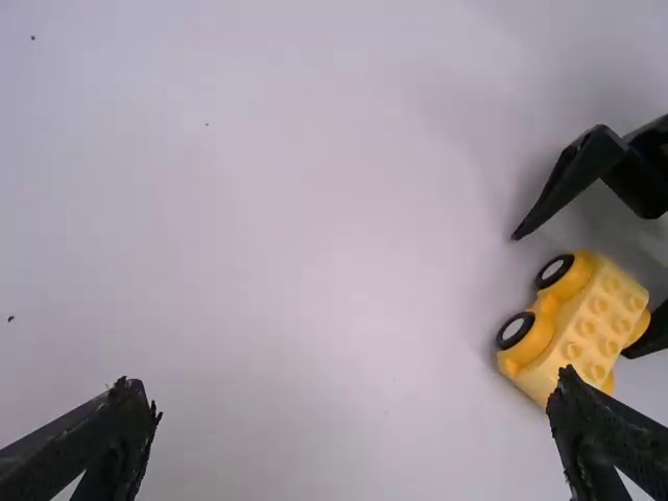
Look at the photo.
Question: distance left right from fingers to the car at (579, 328) (centimetres)?
Answer: right 12.7

Question: Find the distance between the car at (579, 328) and the camera. Use centimetres. Leave out the unit.
Answer: 21.8

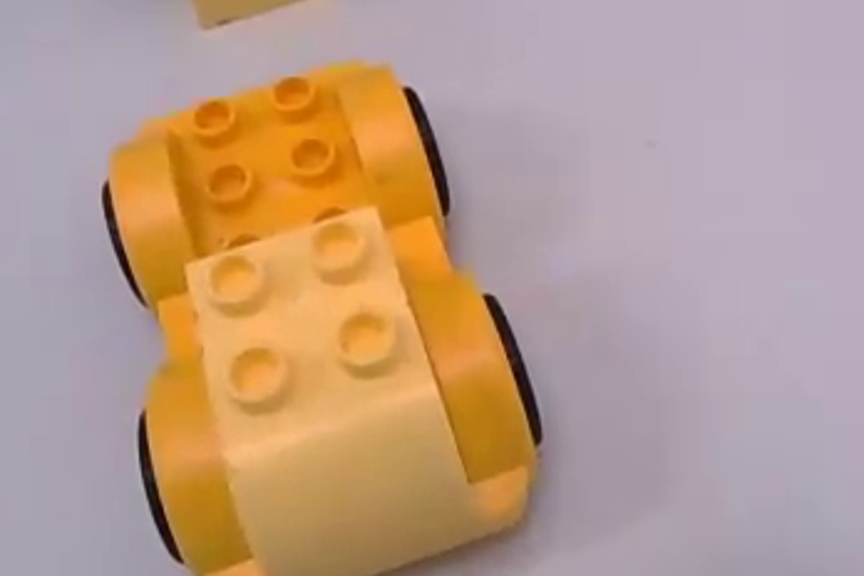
Question: distance left right from fingers to the pale yellow block (centimetres)?
Answer: left 1.3

Question: Find the distance between the pale yellow block and the camera. Use centimetres. Leave out the unit.
Answer: 13.6

